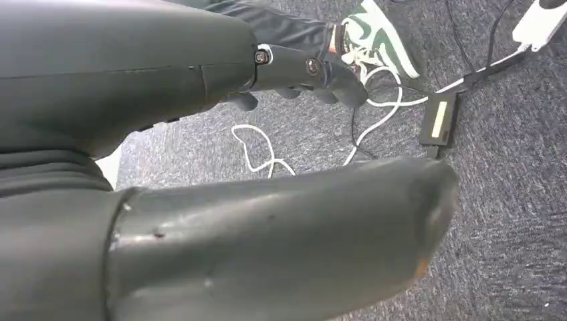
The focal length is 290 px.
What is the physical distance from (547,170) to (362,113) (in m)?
0.35

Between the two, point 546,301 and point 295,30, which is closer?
point 546,301

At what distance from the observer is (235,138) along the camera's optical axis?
3.208 feet

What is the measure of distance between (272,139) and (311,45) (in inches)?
11.44

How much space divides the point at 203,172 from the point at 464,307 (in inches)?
34.03

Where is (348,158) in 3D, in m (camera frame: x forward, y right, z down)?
(0.676, 0.140, -0.007)

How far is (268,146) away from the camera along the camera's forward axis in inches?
34.14

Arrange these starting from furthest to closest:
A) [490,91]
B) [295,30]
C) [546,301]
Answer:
1. [295,30]
2. [490,91]
3. [546,301]

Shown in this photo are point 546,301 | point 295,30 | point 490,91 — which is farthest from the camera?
point 295,30

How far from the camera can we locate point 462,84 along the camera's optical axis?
53.9cm

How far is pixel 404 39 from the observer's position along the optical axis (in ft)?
2.11

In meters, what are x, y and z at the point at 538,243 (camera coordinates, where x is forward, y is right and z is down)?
(0.424, 0.375, 0.122)

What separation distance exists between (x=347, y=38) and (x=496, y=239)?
0.50m

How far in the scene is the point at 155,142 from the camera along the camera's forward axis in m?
1.36

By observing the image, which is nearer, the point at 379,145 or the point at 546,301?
the point at 546,301

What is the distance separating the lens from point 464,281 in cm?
46.8

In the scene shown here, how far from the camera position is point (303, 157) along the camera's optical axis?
0.77 meters

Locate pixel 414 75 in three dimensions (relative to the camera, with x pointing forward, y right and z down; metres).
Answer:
(0.554, 0.246, -0.168)

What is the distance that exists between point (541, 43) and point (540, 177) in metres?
0.23

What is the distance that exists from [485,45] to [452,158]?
229 mm

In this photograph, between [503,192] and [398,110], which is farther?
[398,110]

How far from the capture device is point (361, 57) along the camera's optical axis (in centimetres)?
65.1

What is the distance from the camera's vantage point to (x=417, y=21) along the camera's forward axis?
0.63 meters
